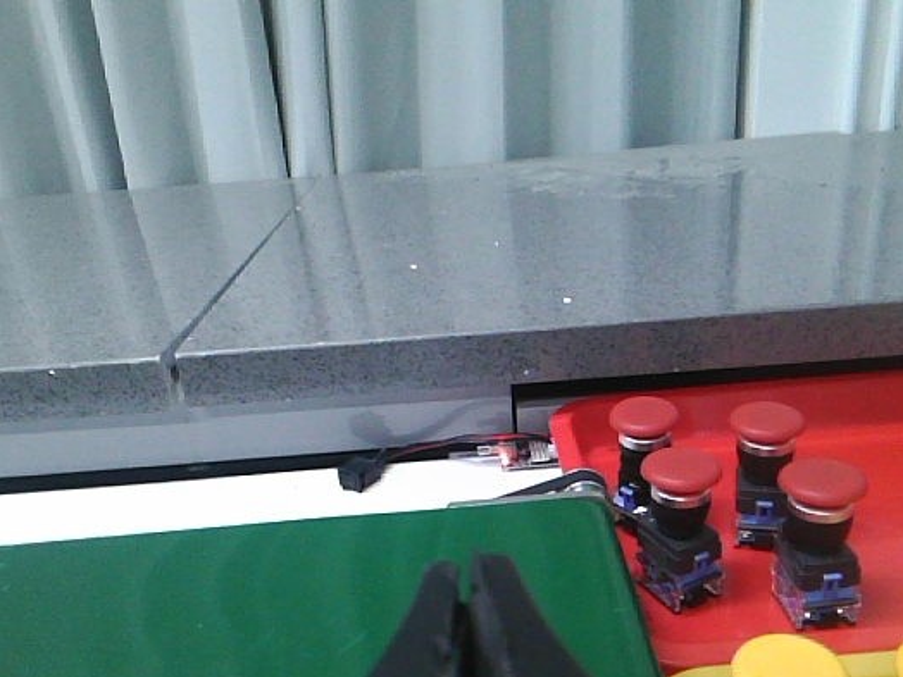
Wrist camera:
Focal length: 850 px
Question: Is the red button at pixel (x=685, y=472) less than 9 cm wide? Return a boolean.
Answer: True

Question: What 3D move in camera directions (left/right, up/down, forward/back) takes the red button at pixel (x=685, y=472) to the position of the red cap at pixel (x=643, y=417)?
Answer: 0.8 cm left, 2.5 cm up, 5.2 cm forward

